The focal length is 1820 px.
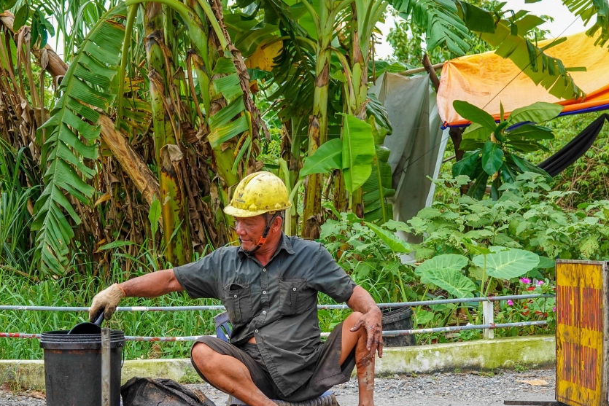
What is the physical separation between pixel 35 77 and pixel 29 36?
148 inches

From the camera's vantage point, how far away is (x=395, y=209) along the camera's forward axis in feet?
90.2

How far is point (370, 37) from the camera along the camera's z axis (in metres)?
20.6

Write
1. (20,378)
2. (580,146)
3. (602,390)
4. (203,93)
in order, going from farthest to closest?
(580,146) → (203,93) → (20,378) → (602,390)

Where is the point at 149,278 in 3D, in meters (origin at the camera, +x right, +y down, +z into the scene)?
(-0.94, 0.45, 10.97)

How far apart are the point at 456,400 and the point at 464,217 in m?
5.54

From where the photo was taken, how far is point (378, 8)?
19795mm

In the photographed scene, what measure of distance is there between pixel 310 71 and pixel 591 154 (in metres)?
11.6

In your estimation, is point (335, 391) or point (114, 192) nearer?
point (335, 391)

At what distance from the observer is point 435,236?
18.5m

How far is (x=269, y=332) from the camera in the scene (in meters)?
10.9

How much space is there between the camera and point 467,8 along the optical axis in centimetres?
2033

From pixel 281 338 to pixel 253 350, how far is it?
0.66ft

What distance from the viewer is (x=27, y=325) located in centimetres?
1604

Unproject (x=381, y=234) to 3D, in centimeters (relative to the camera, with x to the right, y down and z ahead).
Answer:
(73, 30, 1729)

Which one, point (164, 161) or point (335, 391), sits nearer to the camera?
point (335, 391)

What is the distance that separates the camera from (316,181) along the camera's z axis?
20035mm

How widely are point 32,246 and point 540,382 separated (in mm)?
6012

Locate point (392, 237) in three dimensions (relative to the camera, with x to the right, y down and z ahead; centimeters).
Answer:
(84, 33, 1747)

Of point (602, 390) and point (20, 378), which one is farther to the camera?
point (20, 378)

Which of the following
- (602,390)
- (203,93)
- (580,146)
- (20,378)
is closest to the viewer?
(602,390)

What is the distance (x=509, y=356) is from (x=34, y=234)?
5.29 m

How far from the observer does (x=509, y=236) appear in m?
19.6
